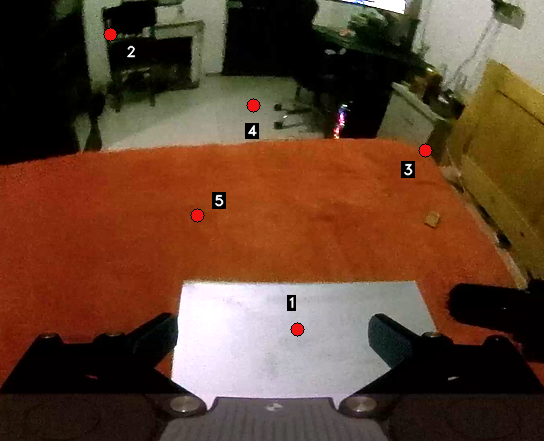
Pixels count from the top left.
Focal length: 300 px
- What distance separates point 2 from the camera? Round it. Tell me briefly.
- The depth is 179 centimeters.
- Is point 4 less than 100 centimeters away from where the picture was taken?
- no
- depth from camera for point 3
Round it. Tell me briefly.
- Maybe 109 centimeters.
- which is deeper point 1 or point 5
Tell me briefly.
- Probably point 5.
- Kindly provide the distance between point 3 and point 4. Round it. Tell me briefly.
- About 165 centimeters, straight-line.
